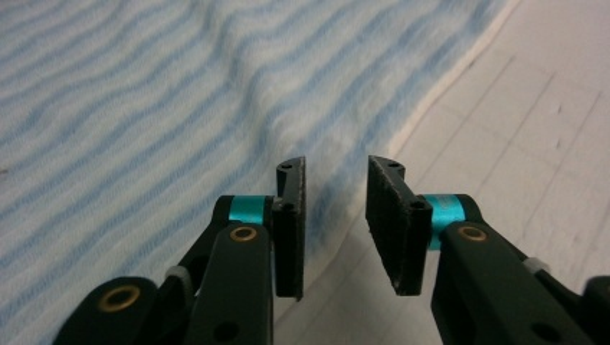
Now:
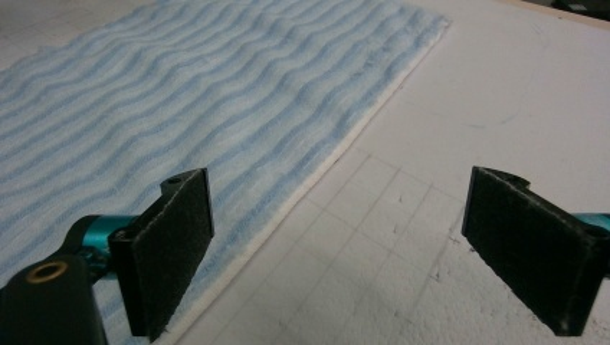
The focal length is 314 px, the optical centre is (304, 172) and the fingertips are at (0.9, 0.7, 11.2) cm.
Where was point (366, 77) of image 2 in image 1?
out of view
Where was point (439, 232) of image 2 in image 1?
out of view
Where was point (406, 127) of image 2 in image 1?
[556, 23]
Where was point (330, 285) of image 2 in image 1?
[488, 202]
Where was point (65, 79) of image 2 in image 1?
out of view
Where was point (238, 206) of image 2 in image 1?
[370, 102]
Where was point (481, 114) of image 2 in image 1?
out of view
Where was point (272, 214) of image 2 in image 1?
[410, 112]
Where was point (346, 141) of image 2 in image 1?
[486, 35]
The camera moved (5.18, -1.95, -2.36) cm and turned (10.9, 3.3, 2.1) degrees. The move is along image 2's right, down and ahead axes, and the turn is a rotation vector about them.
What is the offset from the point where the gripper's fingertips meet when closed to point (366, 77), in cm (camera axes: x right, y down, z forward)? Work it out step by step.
Match in image 1: out of view, so can't triangulate
Depth by eye ≈ 23.6 cm
Right of the camera = (x - centre x) · depth / focal length = (366 - 304) · 23.6 / 314 = 4.7 cm
Down from the camera = (y - centre y) · depth / focal length = (77 - 172) · 23.6 / 314 = -7.1 cm
Offset = (right, down, depth) - fingertips = (4.7, -7.1, 23.6) - (0.9, 0.7, 11.2) = (3.8, -7.8, 12.4) cm
Between the fingers? no
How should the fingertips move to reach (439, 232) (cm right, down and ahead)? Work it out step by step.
Match in image 1: out of view, so can't triangulate
Depth by eye ≈ 15.6 cm
Right of the camera = (x - centre x) · depth / focal length = (439 - 304) · 15.6 / 314 = 6.7 cm
Down from the camera = (y - centre y) · depth / focal length = (232 - 172) · 15.6 / 314 = 3.0 cm
Offset = (right, down, depth) - fingertips = (6.7, 3.0, 15.6) - (0.9, 0.7, 11.2) = (5.8, 2.3, 4.4) cm
Between the fingers? no
